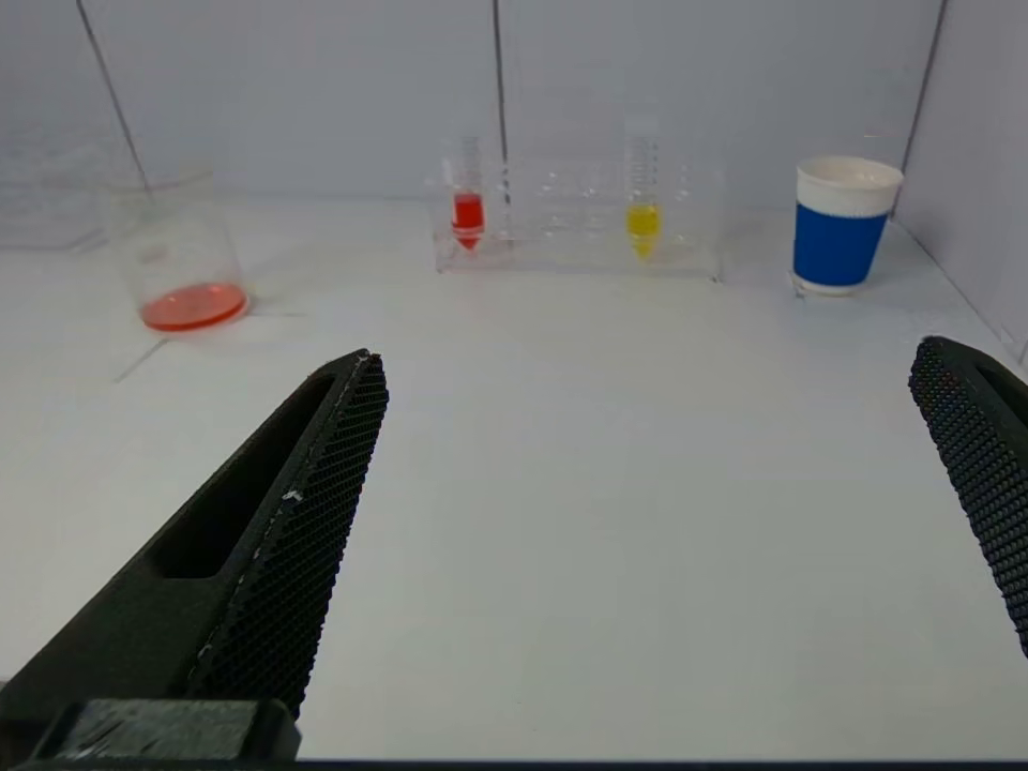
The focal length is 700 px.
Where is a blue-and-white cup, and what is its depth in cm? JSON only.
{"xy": [849, 185], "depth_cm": 50.0}
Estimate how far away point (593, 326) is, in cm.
51.1
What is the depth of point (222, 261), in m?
0.50
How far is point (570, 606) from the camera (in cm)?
30.4
